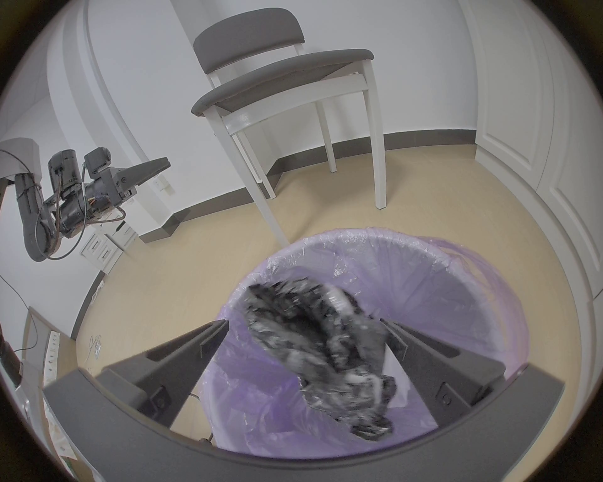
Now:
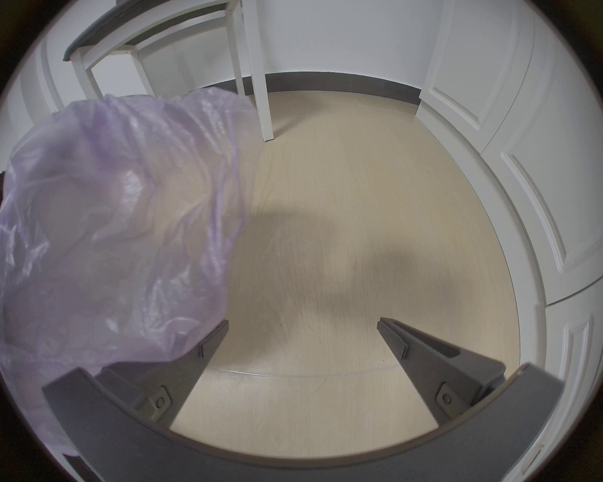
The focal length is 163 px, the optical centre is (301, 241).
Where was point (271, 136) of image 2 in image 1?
[384, 205]
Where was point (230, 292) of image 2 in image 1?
hidden
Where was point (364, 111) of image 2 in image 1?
[437, 166]
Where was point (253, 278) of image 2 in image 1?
hidden
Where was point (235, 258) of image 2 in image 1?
hidden
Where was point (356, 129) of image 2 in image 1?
[442, 188]
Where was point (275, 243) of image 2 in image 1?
hidden
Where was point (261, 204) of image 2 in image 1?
hidden
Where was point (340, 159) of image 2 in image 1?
[444, 221]
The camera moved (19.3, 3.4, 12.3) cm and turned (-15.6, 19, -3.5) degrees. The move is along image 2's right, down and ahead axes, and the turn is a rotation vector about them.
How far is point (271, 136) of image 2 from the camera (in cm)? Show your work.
Same point in image 1: (384, 205)
Lens distortion: too large to triangulate
Depth ≈ 37.6 cm
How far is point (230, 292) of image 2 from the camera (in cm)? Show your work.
Same point in image 1: hidden, so can't triangulate
Depth ≈ 22.0 cm
